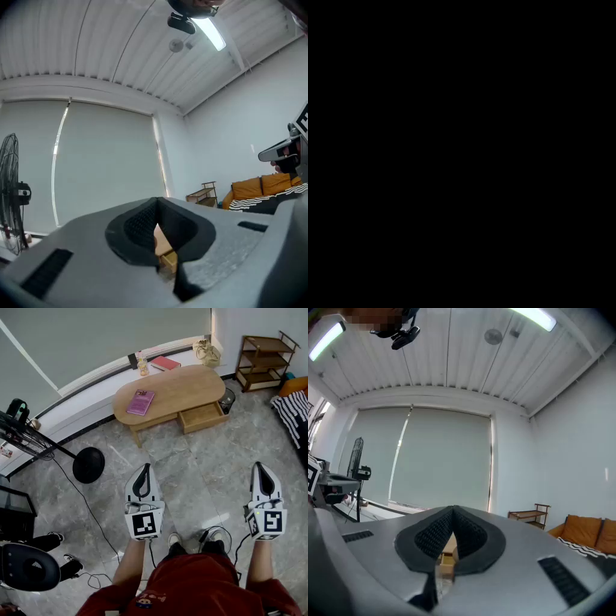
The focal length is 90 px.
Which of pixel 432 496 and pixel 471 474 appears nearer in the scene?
pixel 432 496

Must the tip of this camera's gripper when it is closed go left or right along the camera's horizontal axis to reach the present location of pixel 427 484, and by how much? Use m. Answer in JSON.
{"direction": "left", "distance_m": 0.547}

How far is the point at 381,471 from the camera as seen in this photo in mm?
1260

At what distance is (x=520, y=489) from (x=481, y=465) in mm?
841

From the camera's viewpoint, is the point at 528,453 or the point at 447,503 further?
the point at 528,453

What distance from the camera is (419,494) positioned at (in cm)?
133.8

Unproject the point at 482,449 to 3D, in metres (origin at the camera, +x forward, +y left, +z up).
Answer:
(1.708, -0.398, 0.235)

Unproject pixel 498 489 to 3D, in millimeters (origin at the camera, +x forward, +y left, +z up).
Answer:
(1389, -589, -450)

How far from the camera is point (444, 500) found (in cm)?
140.3

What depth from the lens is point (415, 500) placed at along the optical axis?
1.307m

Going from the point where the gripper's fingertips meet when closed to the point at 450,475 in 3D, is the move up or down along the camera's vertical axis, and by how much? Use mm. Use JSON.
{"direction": "down", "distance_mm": 167}

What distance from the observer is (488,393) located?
1.649 meters

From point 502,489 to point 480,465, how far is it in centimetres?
57.1

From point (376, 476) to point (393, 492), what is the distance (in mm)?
463

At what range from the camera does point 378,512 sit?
117.2 centimetres

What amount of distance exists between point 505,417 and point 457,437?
3.714 ft

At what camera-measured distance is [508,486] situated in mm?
1434

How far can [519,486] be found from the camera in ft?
4.849

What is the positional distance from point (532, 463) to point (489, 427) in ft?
3.870

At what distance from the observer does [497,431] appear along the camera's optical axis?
1611 millimetres

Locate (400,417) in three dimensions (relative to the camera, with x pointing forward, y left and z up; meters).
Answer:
(1.511, 1.248, 0.929)

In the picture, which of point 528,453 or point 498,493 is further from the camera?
point 528,453

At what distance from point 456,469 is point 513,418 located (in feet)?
5.596

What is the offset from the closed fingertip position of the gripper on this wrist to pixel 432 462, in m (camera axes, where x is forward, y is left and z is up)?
(1.372, 0.488, 0.045)

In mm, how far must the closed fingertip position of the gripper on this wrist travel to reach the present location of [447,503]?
1461
